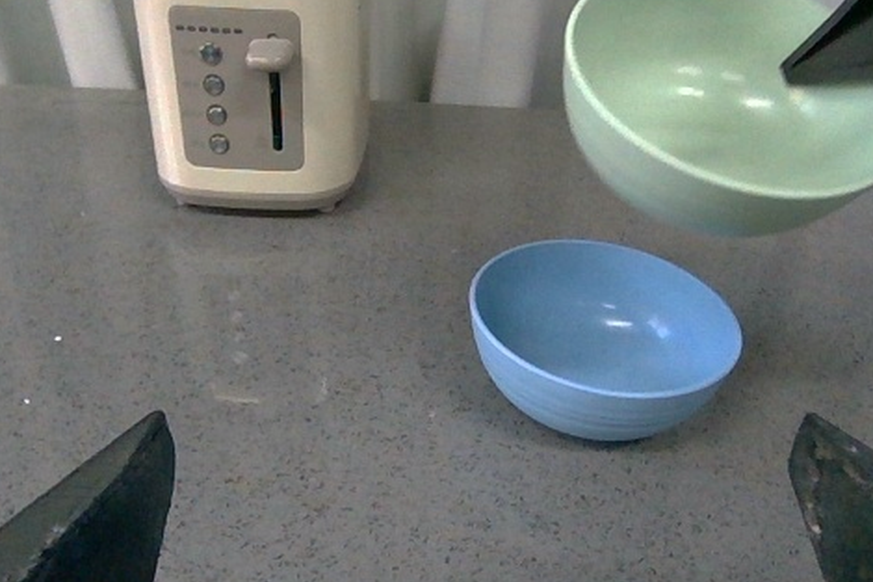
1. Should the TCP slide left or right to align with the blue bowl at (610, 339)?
Right.
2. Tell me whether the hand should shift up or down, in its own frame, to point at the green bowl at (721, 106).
Down.
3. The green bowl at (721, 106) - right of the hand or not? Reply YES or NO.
YES.
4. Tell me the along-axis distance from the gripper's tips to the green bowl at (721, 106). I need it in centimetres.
Around 29.2 cm.
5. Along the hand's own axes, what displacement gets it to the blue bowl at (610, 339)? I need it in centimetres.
10.6 cm right, 16.5 cm down, 26.7 cm forward.
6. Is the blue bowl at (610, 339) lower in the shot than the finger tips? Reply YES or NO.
NO.
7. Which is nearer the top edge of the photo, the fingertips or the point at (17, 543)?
The fingertips.
